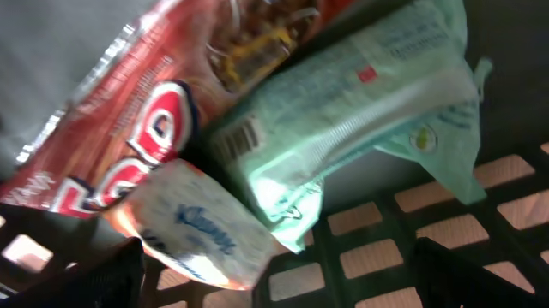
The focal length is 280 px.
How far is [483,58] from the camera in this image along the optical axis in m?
0.128

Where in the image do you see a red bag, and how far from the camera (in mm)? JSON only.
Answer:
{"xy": [129, 128], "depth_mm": 104}

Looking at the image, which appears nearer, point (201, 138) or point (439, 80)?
point (439, 80)

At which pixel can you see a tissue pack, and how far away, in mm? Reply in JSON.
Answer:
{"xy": [193, 227], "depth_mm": 99}

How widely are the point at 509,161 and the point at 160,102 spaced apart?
0.536ft

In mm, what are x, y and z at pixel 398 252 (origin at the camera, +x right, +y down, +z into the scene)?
(56, 45, 127)

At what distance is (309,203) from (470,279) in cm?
6.2

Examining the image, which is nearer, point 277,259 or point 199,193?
point 199,193

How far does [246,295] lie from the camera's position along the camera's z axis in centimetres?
13.5

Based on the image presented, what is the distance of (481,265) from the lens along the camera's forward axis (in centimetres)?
11.1

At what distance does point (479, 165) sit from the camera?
0.468 feet

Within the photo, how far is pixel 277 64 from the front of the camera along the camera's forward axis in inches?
3.95

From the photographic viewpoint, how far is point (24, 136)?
0.445ft

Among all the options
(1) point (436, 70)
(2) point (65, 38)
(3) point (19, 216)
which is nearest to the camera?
(1) point (436, 70)

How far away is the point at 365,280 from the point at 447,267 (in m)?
0.056

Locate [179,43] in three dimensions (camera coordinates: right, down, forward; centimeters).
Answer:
(-3.3, -3.7, 9.3)

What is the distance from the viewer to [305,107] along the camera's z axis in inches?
3.90

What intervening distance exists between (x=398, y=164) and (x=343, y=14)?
8.2 centimetres

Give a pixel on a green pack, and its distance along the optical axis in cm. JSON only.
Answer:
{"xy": [360, 111], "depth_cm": 9.3}

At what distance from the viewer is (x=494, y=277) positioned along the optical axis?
65mm
